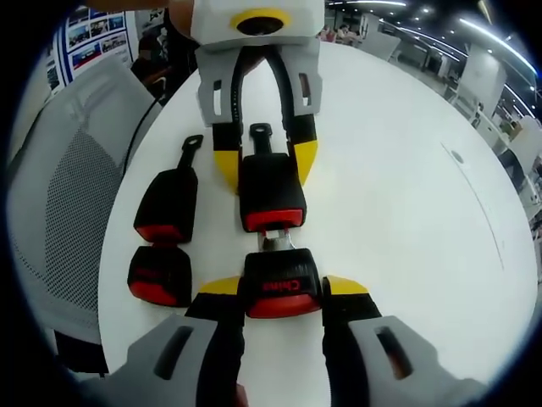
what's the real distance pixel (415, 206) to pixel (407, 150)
About 10.2 cm, straight-line.
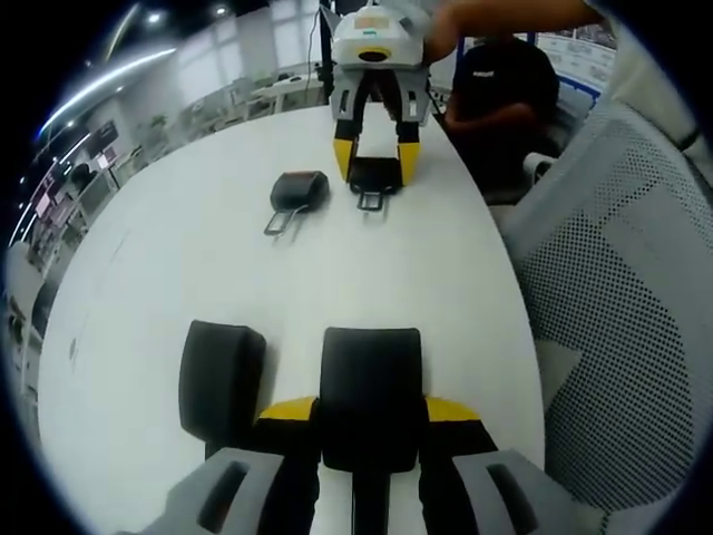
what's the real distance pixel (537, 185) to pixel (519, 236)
About 5.4 cm, straight-line.
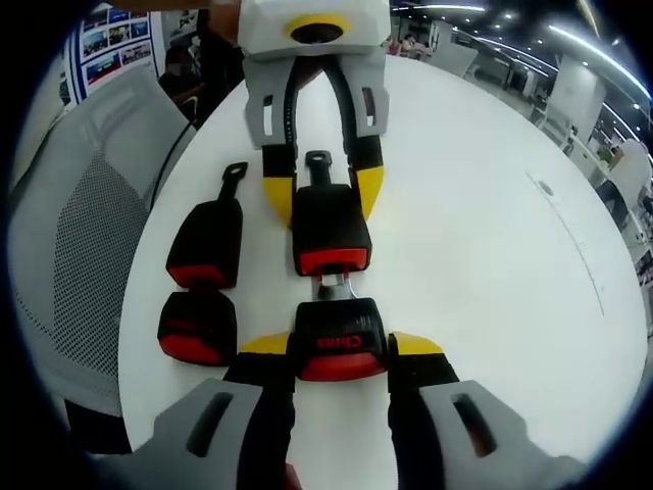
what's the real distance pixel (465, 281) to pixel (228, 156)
About 30.2 cm, straight-line.
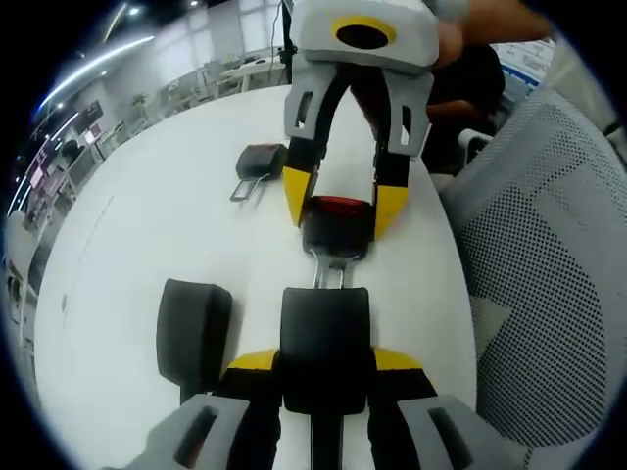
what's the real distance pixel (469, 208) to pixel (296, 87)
About 19.1 cm, straight-line.
